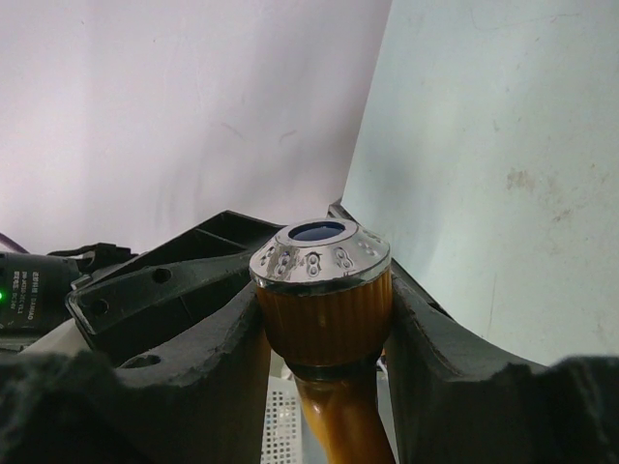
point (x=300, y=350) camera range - 4.2 inches.
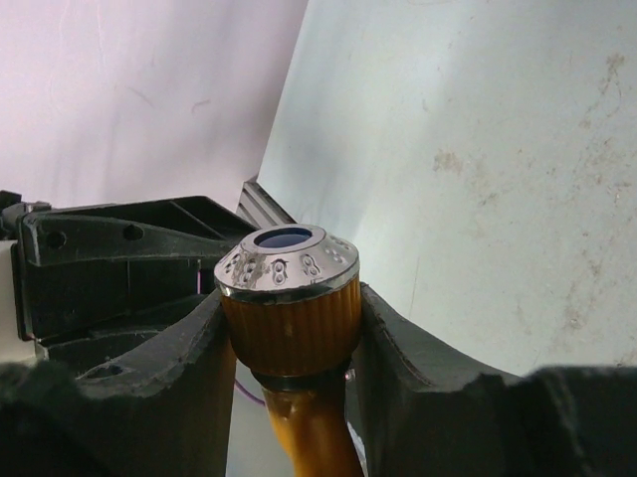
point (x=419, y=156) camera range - 17.1 inches.
